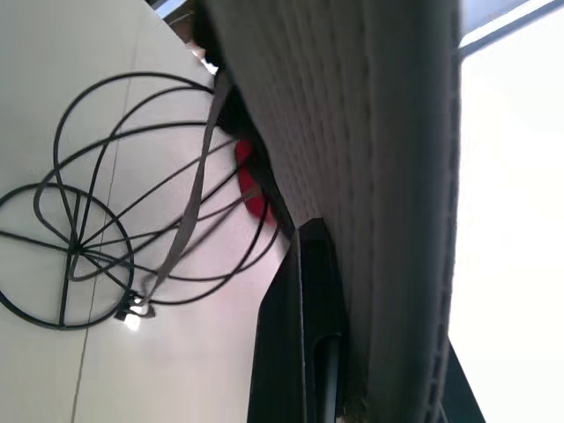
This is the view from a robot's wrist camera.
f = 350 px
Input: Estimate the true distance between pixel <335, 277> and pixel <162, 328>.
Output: 32.7 centimetres
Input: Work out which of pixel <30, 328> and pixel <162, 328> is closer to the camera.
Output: pixel <30, 328>
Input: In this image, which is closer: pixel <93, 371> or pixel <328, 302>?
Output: pixel <328, 302>
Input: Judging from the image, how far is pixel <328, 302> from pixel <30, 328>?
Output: 28.0 centimetres
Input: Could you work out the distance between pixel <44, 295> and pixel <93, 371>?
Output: 7.3 centimetres
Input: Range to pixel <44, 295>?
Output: 27.0 centimetres
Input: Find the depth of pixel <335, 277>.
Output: 6.7 centimetres
